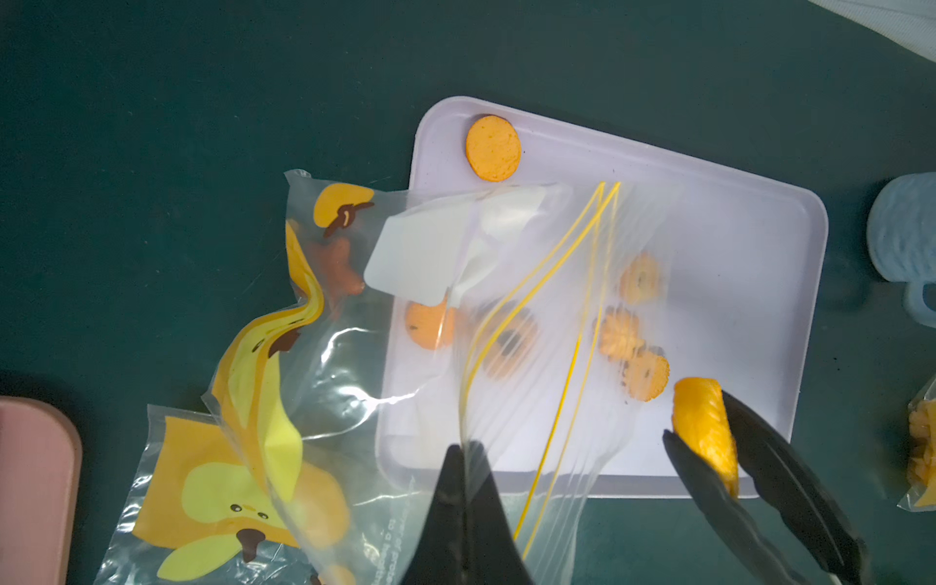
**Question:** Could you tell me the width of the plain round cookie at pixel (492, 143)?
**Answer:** That'd be about 40 mm.

